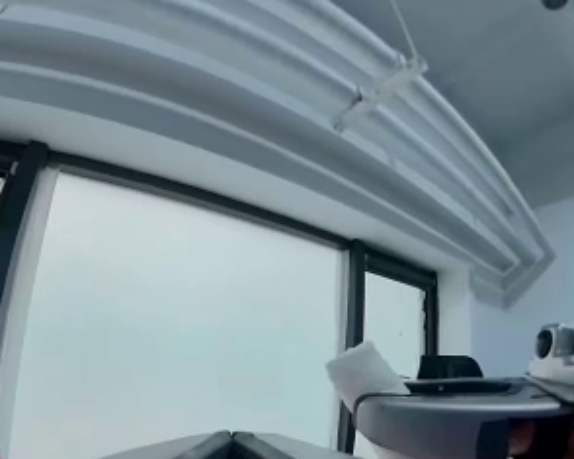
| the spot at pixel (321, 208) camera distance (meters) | 1.394 |
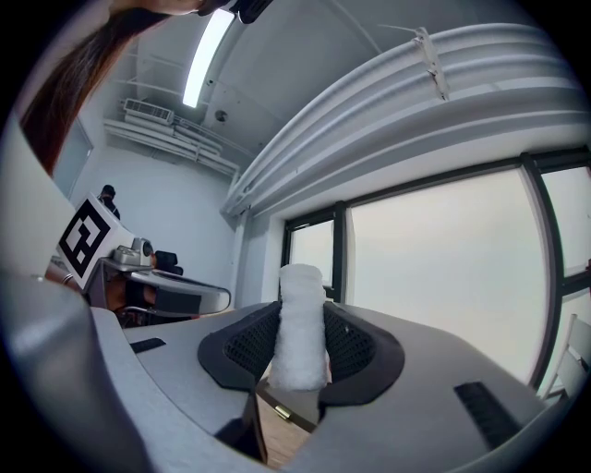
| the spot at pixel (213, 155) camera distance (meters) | 1.907 |
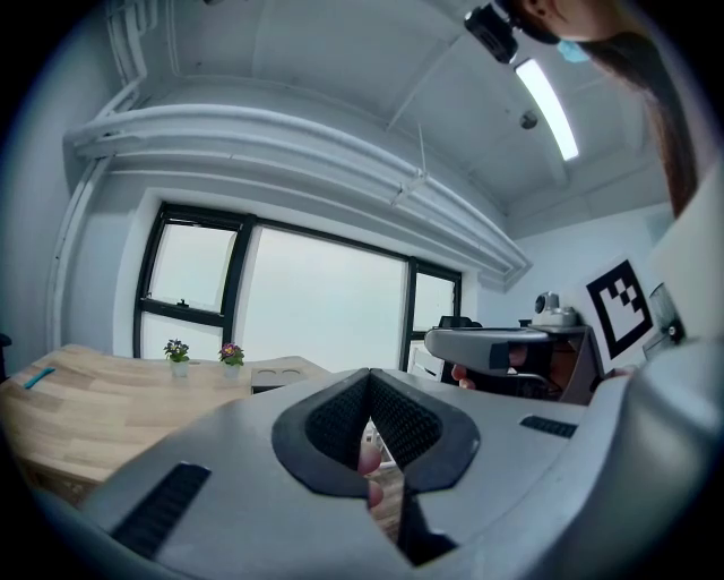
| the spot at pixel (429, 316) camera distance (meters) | 1.970 |
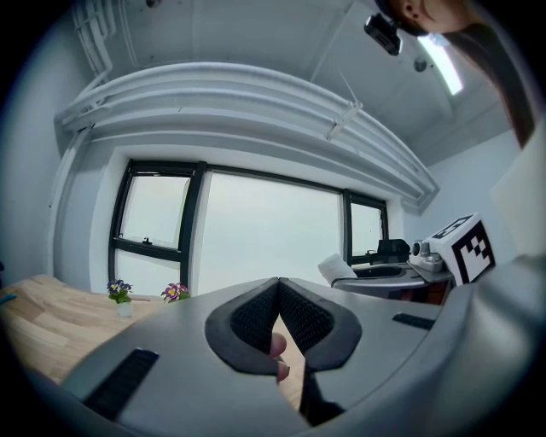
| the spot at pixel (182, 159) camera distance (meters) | 1.031 |
